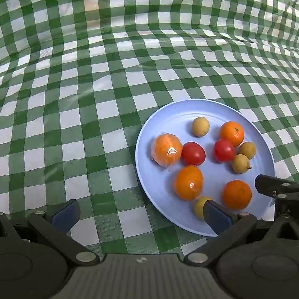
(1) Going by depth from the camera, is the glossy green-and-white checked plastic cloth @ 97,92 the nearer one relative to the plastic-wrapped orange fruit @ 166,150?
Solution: No
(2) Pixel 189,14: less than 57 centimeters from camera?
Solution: Yes
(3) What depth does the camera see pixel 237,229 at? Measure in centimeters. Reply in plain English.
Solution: Approximately 7.5 centimeters.
